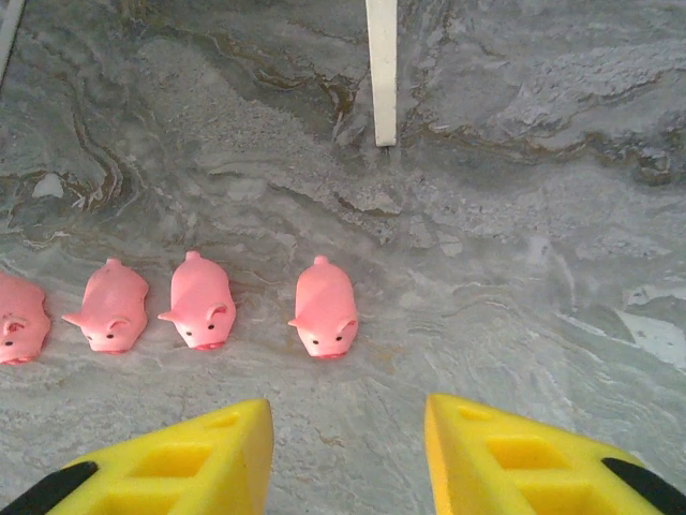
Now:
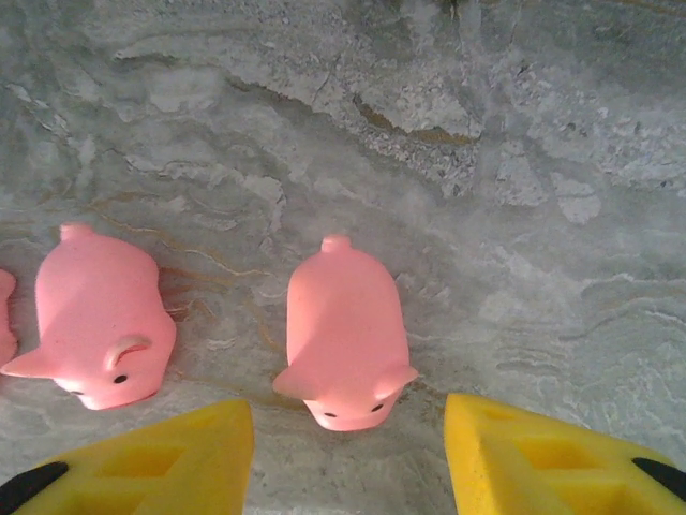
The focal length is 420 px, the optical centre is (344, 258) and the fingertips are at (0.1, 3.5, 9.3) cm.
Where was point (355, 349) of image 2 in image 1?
[328, 308]
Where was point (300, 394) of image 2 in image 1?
[301, 330]
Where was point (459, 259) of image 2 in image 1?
[388, 275]
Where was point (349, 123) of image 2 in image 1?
[332, 207]
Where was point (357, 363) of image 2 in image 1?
[329, 314]
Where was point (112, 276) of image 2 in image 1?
[210, 276]
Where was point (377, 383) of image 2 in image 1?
[339, 323]
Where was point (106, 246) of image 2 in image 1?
[207, 263]
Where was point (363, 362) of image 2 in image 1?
[332, 314]
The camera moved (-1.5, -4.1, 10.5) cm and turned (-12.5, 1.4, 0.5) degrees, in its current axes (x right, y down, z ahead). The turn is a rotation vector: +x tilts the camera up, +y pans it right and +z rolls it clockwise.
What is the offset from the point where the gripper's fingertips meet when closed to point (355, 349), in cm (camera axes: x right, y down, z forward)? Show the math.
Same point in image 1: (328, 308)
Lens distortion: small
Without the rotation = (328, 308) rotated by (12.5, -1.4, -0.5) degrees = (318, 216)
Parallax in y = 216 - 349 = -133 px
Pixels from centre = 216 - 258 = -42 px
Depth = (focal length × move down - pixels from centre × move ahead) / parallax = (420 × (-4.1) - (-42) × 10.5) / (-133) = (-1722 - (-441)) / (-133) = -1281 / (-133) = 9.6 cm
Right of the camera = (x - centre x) × depth / focal length = (355 - 344) × 9.6 / 420 = 0.3 cm
Down from the camera = (y - centre y) × depth / focal length = (349 - 258) × 9.6 / 420 = 2.1 cm
From the fingertips = (right, down, depth) - fingertips = (0.3, 2.1, 9.6) - (0.1, 3.5, 9.3) = (0.2, -1.4, 0.3) cm
Would the fingertips close on that exact spot? maybe
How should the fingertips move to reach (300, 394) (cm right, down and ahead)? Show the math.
Same point in image 1: (301, 330)
Lens distortion: small
Without the rotation = (301, 330) rotated by (12.5, -1.4, -0.5) degrees = (291, 238)
Parallax in y = 238 - 394 = -156 px
Pixels from centre = 238 - 258 = -20 px
Depth = (focal length × move down - pixels from centre × move ahead) / parallax = (420 × (-4.1) - (-20) × 10.5) / (-156) = (-1722 - (-210)) / (-156) = -1512 / (-156) = 9.7 cm
Right of the camera = (x - centre x) × depth / focal length = (300 - 344) × 9.7 / 420 = -1.0 cm
Down from the camera = (y - centre y) × depth / focal length = (394 - 258) × 9.7 / 420 = 3.1 cm
From the fingertips = (right, down, depth) - fingertips = (-1.0, 3.1, 9.7) - (0.1, 3.5, 9.3) = (-1.1, -0.4, 0.4) cm
Would the fingertips close on that exact spot? yes
